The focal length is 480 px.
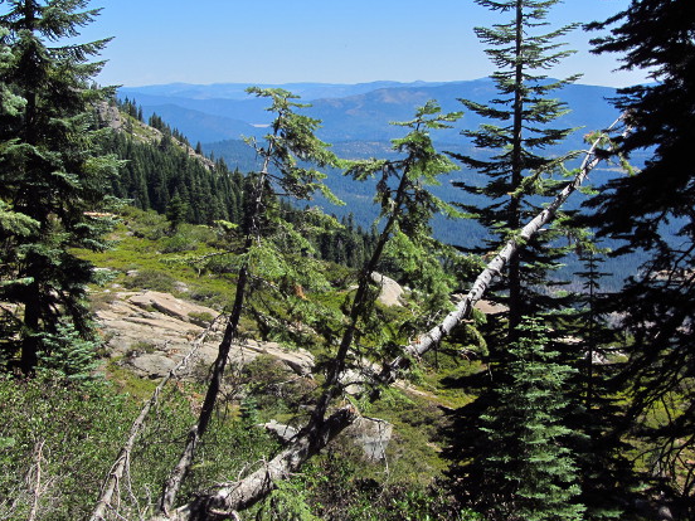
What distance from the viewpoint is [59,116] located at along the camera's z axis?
42.2 ft

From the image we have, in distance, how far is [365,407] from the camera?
7393mm

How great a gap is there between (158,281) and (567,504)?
104 feet

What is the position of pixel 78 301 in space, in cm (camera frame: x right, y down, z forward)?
(-787, 120, 1407)

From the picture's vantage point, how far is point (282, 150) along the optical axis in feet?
28.9

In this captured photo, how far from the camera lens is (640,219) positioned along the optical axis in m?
6.31

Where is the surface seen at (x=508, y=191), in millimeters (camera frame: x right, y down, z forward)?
(4245, -1817, 12781)

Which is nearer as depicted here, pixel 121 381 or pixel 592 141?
pixel 592 141

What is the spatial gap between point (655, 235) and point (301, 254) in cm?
583

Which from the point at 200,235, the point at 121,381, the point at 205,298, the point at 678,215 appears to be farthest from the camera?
the point at 205,298

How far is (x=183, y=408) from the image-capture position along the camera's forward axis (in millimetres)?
13187

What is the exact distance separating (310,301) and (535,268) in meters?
7.60

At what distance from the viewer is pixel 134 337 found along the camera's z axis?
22.4 metres

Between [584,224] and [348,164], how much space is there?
3407 mm

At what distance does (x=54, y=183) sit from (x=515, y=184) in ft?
40.1

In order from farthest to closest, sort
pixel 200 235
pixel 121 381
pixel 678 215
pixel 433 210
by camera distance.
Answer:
pixel 121 381, pixel 200 235, pixel 433 210, pixel 678 215

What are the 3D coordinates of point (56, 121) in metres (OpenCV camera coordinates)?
(-7.45, -3.55, 12.27)

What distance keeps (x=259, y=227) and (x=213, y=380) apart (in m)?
2.94

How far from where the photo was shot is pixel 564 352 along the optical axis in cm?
1365

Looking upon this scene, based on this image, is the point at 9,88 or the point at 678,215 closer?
the point at 678,215

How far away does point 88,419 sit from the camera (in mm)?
10517

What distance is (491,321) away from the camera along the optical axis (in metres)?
14.2

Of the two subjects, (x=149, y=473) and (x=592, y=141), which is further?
(x=592, y=141)
